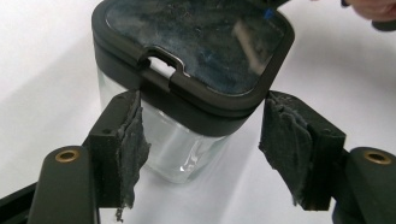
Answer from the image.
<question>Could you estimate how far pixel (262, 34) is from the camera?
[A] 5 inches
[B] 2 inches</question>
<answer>[A] 5 inches</answer>
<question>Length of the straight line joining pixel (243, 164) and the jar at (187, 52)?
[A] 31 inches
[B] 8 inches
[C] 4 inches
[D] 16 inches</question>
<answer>[C] 4 inches</answer>
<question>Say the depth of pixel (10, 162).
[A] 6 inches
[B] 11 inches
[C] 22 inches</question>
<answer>[A] 6 inches</answer>
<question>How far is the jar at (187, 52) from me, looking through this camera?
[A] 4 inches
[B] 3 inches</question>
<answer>[A] 4 inches</answer>
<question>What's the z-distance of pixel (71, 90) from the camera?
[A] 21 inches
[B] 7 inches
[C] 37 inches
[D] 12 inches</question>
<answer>[B] 7 inches</answer>
